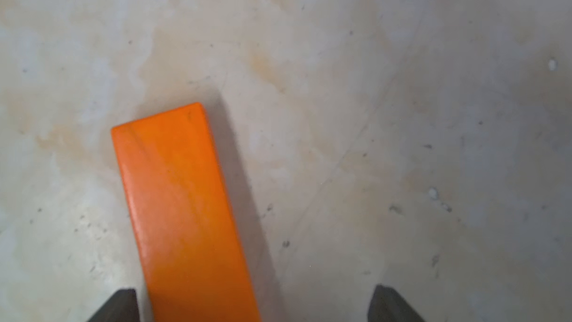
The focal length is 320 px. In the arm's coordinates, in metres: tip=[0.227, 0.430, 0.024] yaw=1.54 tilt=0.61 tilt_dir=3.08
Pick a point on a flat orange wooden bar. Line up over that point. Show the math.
Flat orange wooden bar: at (188, 221)
Going straight down, the gripper lands at: (259, 296)
Error right in the picture ≈ -0.021 m
Error up in the picture ≈ 0.021 m
Picture right, in the arm's axes = (cos(yaw), sin(yaw)) = (cos(1.54), sin(1.54)) = (0.031, 1.000)
Picture up, in the arm's axes = (-sin(yaw), cos(yaw)) = (-1.000, 0.031)
Move = error right * picture right + error up * picture up = -0.021 * (0.031, 1.000) + 0.021 * (-1.000, 0.031) = (-0.022, -0.020) m
Target = tip + move = (0.227, 0.430) + (-0.022, -0.020) = (0.205, 0.410) m
Distance to move = sqrt((-0.022)^2 + (-0.020)^2) = 0.030 m
Lined up already (within 0.02 m)? 0.030 >= 0.02, so no
